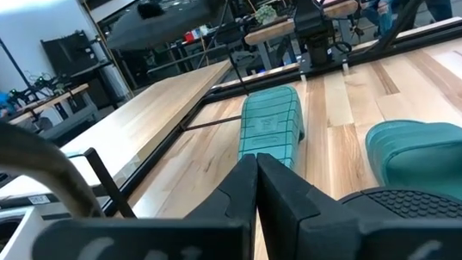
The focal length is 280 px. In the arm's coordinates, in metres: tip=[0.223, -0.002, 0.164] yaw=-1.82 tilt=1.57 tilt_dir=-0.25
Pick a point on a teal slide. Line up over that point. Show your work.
Teal slide: pixel (430, 157)
Going straight down, the gripper lands: below the image
Gap right in the image ~ 0.152 m
Gap up in the image ~ 0.147 m
Image right, in the arm's axes = (cos(yaw), sin(yaw)) = (cos(-1.82), sin(-1.82)) = (-0.247, -0.969)
Image up, in the arm's axes = (-sin(yaw), cos(yaw)) = (0.969, -0.247)
Move = gap right * image right + gap up * image up = 0.152 * (-0.247, -0.969) + 0.147 * (0.969, -0.247) = (0.105, -0.184) m
Goal = tip + move = (0.223, -0.002) + (0.105, -0.184) = (0.328, -0.186) m
Length of the move = sqrt(0.105**2 + (-0.184)**2) = 0.212 m
Lined up before moving (within 0.02 m)? 0.212 >= 0.02, so no
